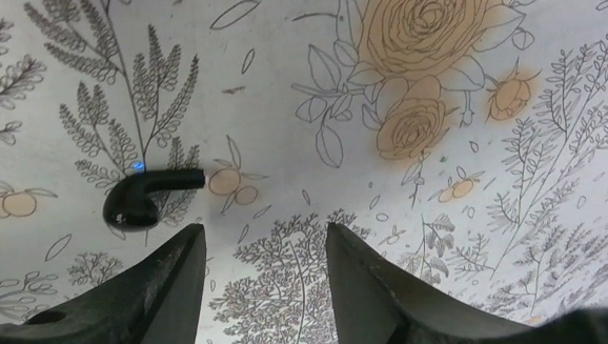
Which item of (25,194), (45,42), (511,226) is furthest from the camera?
(511,226)

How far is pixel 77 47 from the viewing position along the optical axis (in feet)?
0.331

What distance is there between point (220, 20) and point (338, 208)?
0.091 metres

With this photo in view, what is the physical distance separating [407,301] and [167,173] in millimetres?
82

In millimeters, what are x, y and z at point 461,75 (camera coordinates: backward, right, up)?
(-153, 51, 32)

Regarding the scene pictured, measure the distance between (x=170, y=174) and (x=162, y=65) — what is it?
0.118 feet

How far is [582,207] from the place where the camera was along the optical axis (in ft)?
0.834

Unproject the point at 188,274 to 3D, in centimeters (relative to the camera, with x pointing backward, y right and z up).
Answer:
(-11.5, -3.0, -2.6)

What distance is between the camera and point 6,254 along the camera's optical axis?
13.2 cm

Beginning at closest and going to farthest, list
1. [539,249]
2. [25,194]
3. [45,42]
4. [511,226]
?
[45,42], [25,194], [511,226], [539,249]

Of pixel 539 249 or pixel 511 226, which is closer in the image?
pixel 511 226

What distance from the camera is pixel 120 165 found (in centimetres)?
12.7

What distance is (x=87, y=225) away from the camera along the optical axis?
137 millimetres

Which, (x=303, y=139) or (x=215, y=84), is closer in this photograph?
(x=215, y=84)

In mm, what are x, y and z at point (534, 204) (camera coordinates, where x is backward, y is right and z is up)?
(-232, 113, -16)

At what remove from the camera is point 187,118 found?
125 millimetres

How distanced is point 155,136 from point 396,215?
0.360ft

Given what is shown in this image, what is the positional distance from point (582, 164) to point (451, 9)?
0.431 feet

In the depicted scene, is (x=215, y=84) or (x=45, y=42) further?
(x=215, y=84)

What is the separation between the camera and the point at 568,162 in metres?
0.217

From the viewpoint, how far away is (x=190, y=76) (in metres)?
0.117

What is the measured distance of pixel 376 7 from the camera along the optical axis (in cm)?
12.4

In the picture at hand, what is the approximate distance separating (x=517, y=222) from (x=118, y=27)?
0.694 feet
